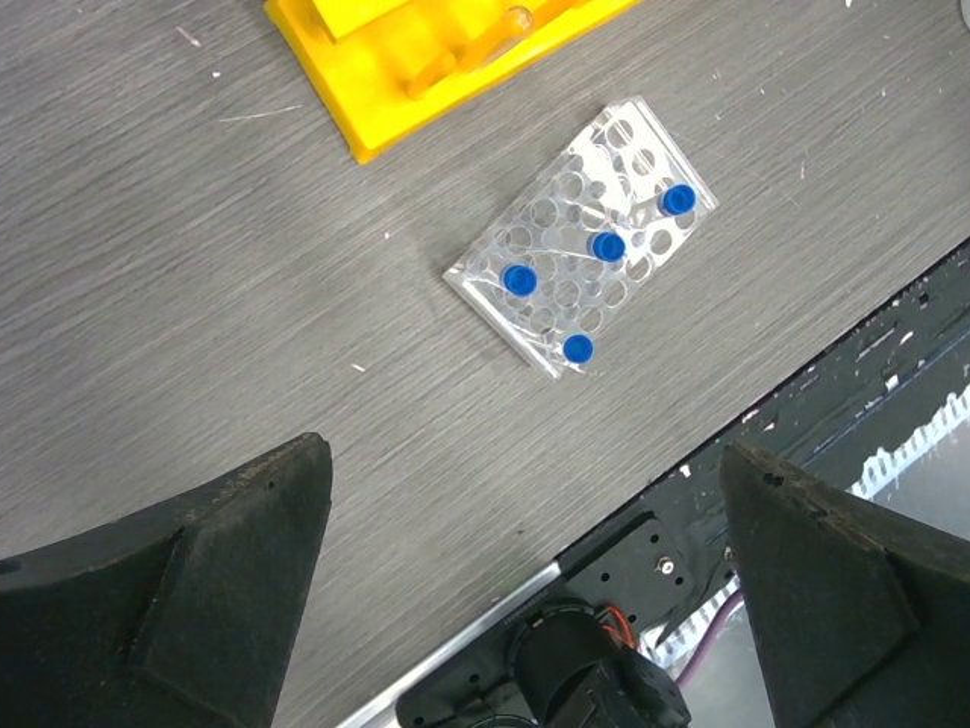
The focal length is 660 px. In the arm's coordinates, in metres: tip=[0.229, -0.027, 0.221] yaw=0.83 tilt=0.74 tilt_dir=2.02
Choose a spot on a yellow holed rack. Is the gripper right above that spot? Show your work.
Yellow holed rack: pixel (399, 56)
Where the gripper would land: (399, 329)
Error right in the picture ≈ 0.002 m
Error up in the picture ≈ 0.129 m
Picture right, in the arm's axes = (cos(yaw), sin(yaw)) = (cos(0.83), sin(0.83)) = (0.675, 0.738)
Picture up, in the arm's axes = (-sin(yaw), cos(yaw)) = (-0.738, 0.675)
Move = error right × picture right + error up × picture up = 0.002 × (0.675, 0.738) + 0.129 × (-0.738, 0.675) = (-0.094, 0.089) m
Goal = tip + move = (0.229, -0.027) + (-0.094, 0.089) = (0.135, 0.062) m
Distance to move = √((-0.094)² + 0.089²) = 0.129 m
Lined up (within 0.02 m)? 0.129 ≥ 0.02, so no
